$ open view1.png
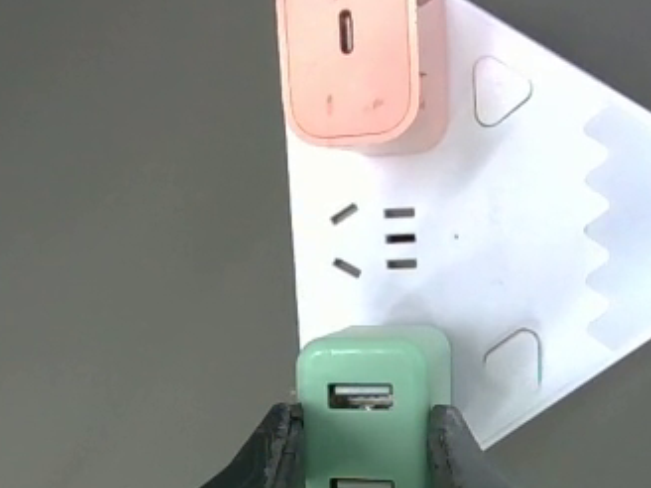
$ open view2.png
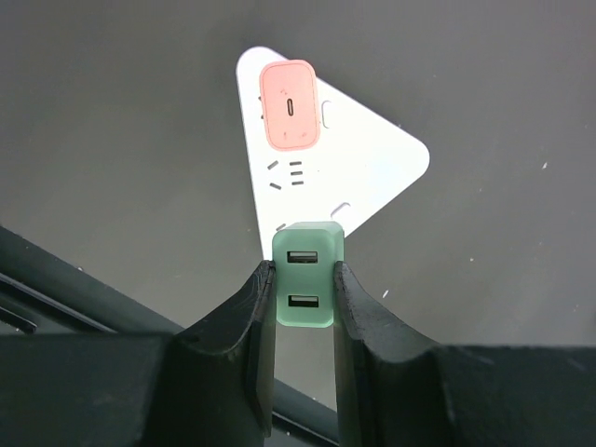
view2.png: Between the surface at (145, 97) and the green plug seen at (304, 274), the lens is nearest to the green plug seen at (304, 274).
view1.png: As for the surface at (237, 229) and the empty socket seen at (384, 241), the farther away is the surface at (237, 229).
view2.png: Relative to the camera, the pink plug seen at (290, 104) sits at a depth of 0.180 m.
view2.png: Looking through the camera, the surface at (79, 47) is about 0.211 m away.
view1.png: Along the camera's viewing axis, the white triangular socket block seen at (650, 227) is 0.175 m out.
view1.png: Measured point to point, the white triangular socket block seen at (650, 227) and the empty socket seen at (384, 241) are 0.062 m apart.
